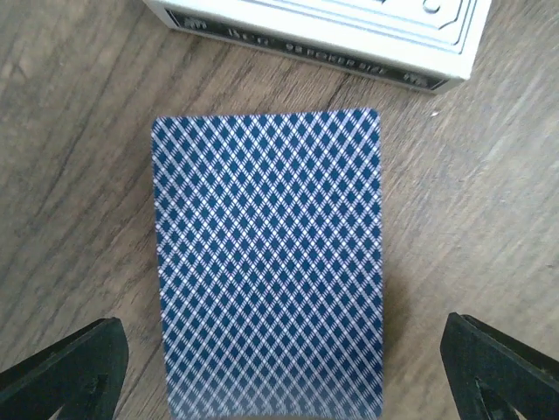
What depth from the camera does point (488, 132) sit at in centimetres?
10.8

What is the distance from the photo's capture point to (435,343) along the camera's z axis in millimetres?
114

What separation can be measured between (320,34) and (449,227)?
0.234ft

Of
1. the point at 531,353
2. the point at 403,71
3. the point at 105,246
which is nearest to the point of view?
the point at 531,353

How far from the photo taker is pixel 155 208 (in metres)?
0.113

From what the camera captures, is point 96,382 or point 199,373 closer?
point 96,382

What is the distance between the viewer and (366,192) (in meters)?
0.102

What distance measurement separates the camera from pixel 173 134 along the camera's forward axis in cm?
10.1

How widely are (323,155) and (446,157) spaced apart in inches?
1.63

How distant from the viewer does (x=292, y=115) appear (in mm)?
99

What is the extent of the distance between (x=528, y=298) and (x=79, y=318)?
152 mm

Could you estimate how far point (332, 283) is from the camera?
104 millimetres

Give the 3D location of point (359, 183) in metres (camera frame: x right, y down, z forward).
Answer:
(0.023, -0.009, 0.101)

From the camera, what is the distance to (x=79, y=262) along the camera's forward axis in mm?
115

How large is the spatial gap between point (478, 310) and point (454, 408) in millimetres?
35

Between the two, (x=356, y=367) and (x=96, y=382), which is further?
(x=356, y=367)

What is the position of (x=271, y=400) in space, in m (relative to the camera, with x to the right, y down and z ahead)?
(-0.004, 0.060, 0.109)
